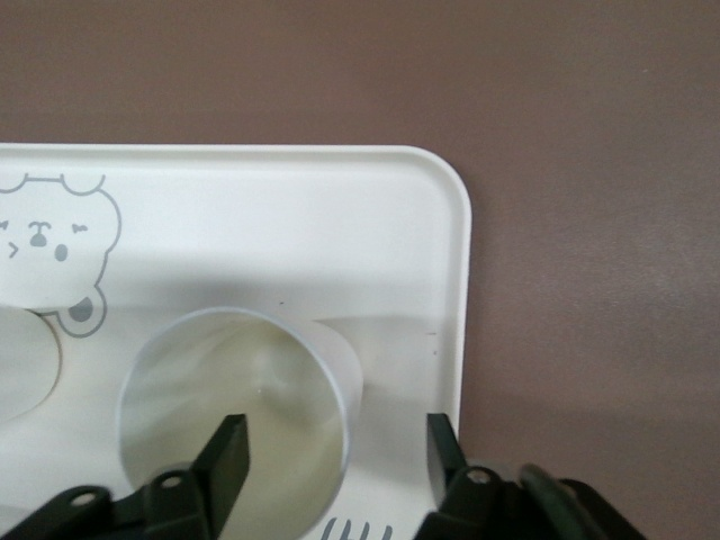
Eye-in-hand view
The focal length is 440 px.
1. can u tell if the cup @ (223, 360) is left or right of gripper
left
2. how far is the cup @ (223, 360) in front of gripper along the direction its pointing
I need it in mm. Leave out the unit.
37
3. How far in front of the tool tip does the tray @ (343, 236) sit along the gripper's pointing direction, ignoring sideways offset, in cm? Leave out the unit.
5.6
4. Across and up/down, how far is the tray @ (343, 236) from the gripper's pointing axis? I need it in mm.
2 to the right, then 71 up
